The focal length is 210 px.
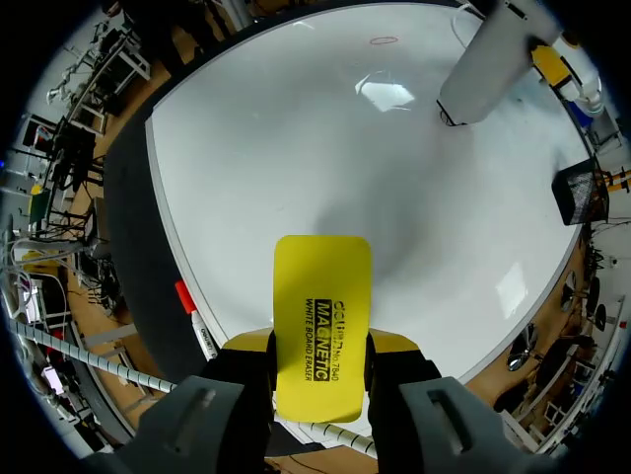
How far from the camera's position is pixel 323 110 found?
7.37 inches

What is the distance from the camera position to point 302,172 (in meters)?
0.185

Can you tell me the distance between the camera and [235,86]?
0.665 ft

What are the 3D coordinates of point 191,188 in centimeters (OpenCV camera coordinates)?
(-14.6, -6.1, 19.8)

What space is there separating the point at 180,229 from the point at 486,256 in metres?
0.331

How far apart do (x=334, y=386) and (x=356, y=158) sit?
0.588 feet

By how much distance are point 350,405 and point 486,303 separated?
0.585ft

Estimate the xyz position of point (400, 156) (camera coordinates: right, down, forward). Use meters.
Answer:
(0.077, -0.081, 0.177)

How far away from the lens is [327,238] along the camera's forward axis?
97mm

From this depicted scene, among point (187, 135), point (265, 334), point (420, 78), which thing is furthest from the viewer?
point (187, 135)

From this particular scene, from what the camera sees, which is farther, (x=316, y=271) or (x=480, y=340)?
(x=480, y=340)

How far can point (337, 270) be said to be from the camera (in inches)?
3.70

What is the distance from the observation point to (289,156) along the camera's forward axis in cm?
18.8

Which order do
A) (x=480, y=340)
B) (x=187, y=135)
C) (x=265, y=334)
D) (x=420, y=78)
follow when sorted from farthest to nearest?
(x=187, y=135) > (x=420, y=78) > (x=480, y=340) > (x=265, y=334)

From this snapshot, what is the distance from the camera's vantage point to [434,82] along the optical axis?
0.176 metres

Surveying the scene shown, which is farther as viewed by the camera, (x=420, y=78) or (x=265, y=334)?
(x=420, y=78)

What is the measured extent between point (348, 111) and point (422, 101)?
0.300ft

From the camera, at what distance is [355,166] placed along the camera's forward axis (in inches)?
7.12

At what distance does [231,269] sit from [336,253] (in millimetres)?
133

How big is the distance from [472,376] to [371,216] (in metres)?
0.227

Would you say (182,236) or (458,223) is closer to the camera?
(458,223)

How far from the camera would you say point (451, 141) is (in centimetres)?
17.2

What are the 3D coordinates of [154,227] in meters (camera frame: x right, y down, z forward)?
(-0.212, -0.018, 0.202)
